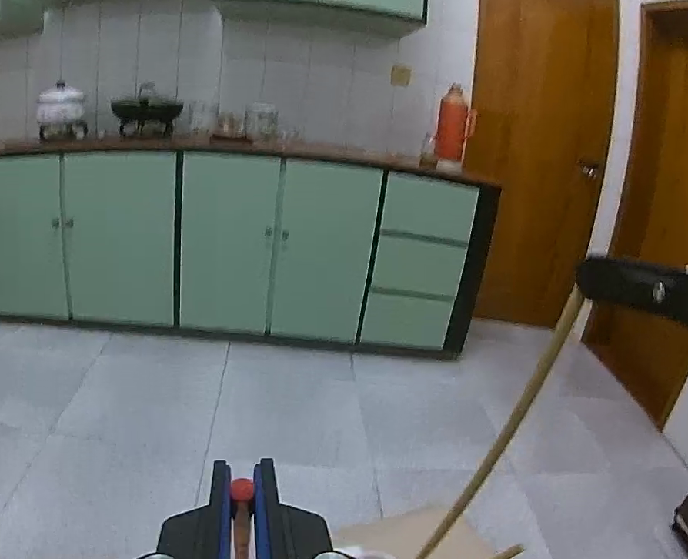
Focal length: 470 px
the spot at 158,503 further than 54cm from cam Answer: Yes.
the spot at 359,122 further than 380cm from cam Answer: No.
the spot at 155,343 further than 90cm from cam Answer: Yes.
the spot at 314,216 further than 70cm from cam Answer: Yes.
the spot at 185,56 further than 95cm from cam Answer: Yes.
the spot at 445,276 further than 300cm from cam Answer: No.
